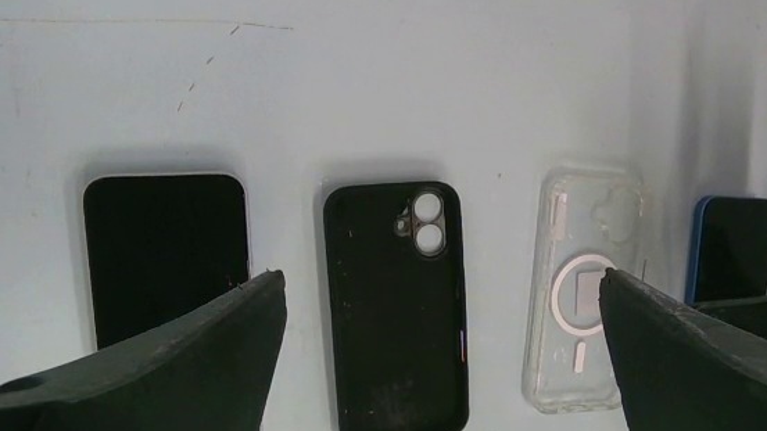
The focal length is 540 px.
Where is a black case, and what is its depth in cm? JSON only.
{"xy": [395, 313], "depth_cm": 30.0}
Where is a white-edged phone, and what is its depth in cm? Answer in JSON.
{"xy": [164, 251], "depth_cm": 25.8}
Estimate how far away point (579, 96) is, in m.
0.338
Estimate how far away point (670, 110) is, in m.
0.364
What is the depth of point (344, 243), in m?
0.288
